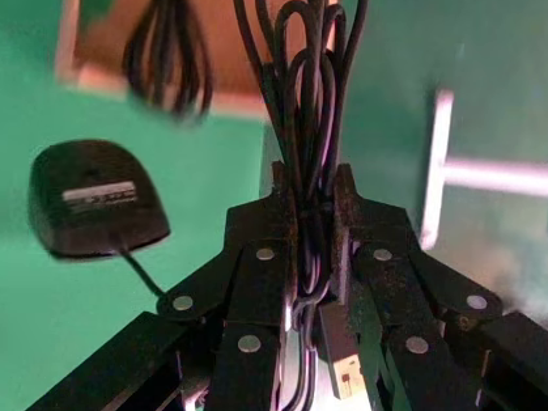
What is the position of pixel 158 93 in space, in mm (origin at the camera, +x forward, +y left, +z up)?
(390, 79, 77)

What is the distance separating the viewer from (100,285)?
42.3cm

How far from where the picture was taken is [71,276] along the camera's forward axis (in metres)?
0.410

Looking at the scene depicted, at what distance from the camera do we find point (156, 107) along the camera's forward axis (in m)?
0.396

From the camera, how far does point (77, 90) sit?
0.394 metres

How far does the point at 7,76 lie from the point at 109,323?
0.192m

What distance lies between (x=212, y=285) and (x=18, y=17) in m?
0.330

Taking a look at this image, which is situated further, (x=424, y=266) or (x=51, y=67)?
(x=51, y=67)

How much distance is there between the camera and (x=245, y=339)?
94 millimetres

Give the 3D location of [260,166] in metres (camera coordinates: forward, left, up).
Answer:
(0.501, 0.012, 0.034)

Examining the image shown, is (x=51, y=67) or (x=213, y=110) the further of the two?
(x=213, y=110)

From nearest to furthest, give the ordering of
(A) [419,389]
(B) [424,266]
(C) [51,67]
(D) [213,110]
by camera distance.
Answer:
(A) [419,389] < (B) [424,266] < (C) [51,67] < (D) [213,110]

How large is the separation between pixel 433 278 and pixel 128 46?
320 mm

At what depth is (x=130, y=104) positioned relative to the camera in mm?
419

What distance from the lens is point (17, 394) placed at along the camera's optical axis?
1.307 ft

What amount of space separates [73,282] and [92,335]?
0.145 feet

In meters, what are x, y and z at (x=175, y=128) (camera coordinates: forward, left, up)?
(0.445, 0.077, 0.060)

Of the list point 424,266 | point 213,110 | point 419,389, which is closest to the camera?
point 419,389

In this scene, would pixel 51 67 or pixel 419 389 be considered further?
pixel 51 67

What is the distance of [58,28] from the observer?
0.381 m

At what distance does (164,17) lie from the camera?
0.384 m

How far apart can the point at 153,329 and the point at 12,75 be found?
0.326m

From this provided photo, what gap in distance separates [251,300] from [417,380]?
0.032 meters
